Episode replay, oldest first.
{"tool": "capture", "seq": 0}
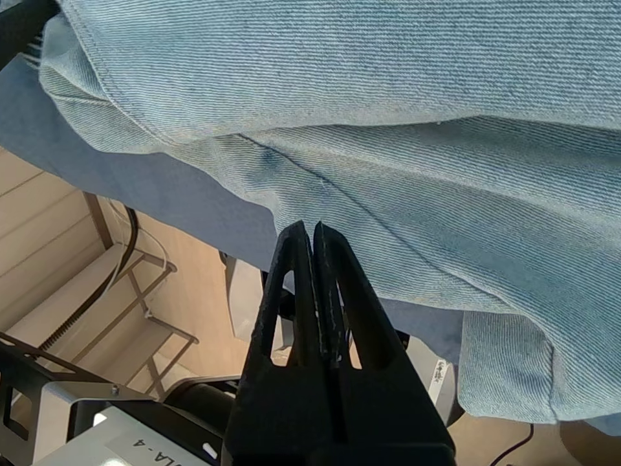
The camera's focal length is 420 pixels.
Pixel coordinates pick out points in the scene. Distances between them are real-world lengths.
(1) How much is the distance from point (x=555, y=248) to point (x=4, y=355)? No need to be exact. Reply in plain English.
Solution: The distance from point (x=555, y=248) to point (x=4, y=355) is 62 centimetres.
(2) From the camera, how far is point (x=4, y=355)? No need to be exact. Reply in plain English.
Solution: The estimated depth of point (x=4, y=355) from the camera is 51 centimetres.
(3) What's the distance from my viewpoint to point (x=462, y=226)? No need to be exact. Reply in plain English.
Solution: In camera coordinates, point (x=462, y=226) has a depth of 16 centimetres.
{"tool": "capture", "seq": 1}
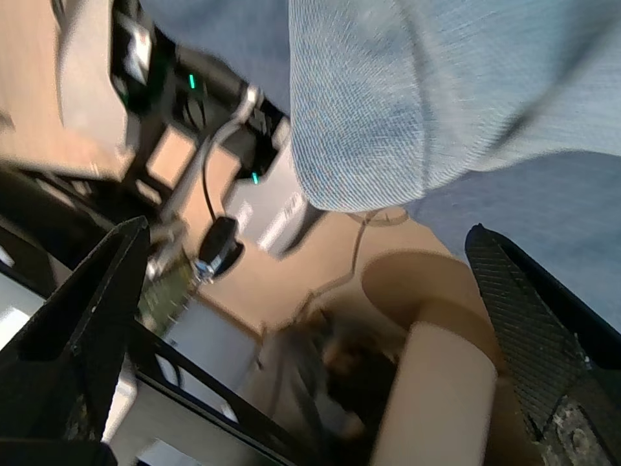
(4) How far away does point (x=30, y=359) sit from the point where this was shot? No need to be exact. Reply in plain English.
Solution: Measured from the camera, point (x=30, y=359) is 7 centimetres away.
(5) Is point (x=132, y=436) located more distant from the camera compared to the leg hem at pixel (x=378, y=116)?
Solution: Yep
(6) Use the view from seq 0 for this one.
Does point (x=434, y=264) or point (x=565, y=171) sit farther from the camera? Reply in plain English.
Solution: Of point (x=434, y=264) and point (x=565, y=171), the one sitting further away is point (x=434, y=264).
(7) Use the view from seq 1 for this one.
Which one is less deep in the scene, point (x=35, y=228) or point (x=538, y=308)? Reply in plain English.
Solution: Depth-wise, of point (x=35, y=228) and point (x=538, y=308), the nearer is point (x=538, y=308).
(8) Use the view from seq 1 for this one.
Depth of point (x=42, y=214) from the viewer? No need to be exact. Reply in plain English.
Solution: Looking through the camera, point (x=42, y=214) is about 37 centimetres away.
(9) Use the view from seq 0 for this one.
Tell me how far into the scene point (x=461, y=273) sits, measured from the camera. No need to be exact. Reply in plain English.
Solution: The distance between the lens and point (x=461, y=273) is 16 centimetres.
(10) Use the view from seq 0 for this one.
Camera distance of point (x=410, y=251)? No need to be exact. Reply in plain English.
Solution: The distance between the camera and point (x=410, y=251) comes out to 17 centimetres.
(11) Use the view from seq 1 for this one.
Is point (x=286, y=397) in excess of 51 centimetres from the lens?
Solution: Yep
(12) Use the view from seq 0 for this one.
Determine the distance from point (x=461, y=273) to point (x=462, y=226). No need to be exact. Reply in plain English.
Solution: Measured in 3D, the distance from point (x=461, y=273) to point (x=462, y=226) is 2 centimetres.
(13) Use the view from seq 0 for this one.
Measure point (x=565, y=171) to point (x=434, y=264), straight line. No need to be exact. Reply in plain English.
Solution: From point (x=565, y=171) to point (x=434, y=264) it is 6 centimetres.
